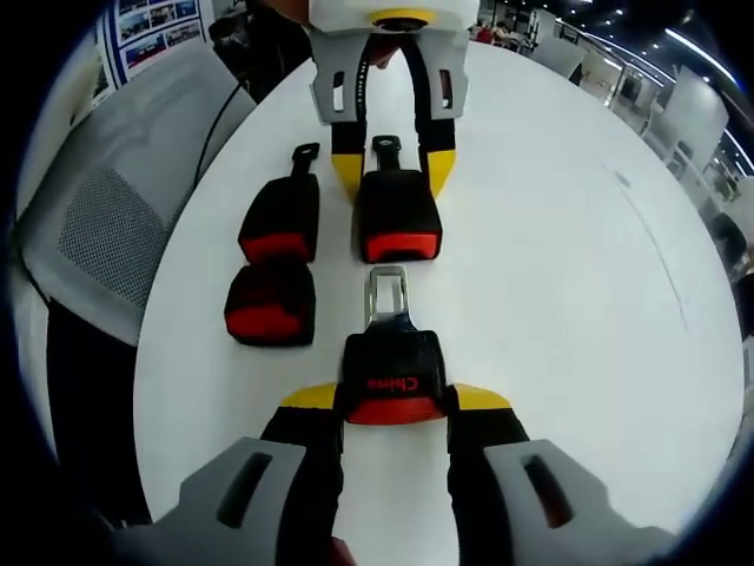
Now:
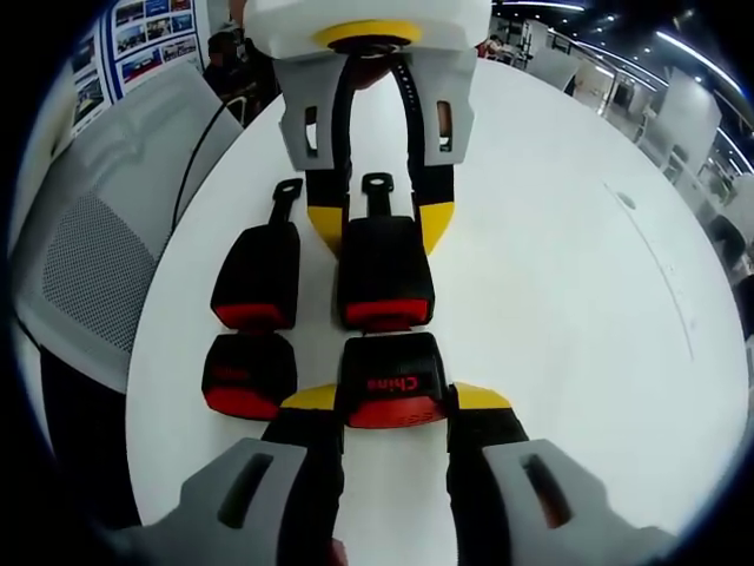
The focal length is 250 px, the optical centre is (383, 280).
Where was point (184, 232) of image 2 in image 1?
[206, 188]
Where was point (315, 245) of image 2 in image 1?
[333, 194]
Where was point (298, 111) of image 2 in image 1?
[328, 75]
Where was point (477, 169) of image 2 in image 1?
[480, 138]
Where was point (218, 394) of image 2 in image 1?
[241, 315]
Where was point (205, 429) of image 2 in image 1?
[221, 362]
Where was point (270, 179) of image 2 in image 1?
[288, 144]
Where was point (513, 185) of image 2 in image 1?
[512, 155]
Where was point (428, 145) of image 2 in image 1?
[433, 103]
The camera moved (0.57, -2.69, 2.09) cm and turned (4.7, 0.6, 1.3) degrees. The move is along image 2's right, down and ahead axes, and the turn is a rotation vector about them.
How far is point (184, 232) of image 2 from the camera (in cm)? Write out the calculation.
In image 1: (206, 188)
Lens distortion: too large to triangulate
Depth ≈ 20.0 cm
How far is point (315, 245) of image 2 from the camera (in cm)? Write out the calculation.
In image 1: (333, 194)
Lens distortion: small
Without the rotation = (333, 194) rotated by (-4.7, -0.6, -1.3) degrees = (330, 217)
Disparity in y = 217 - 245 = -28 px
Pixels from centre = 217 - 280 = -63 px
Depth = (focal length · move down - pixels from centre · move ahead) / disparity = (250 · (-2.69) - (-63) · 2.09) / (-28) = (-672.5 - (-131.67)) / (-28) = -540.83 / (-28) = 19.3 cm
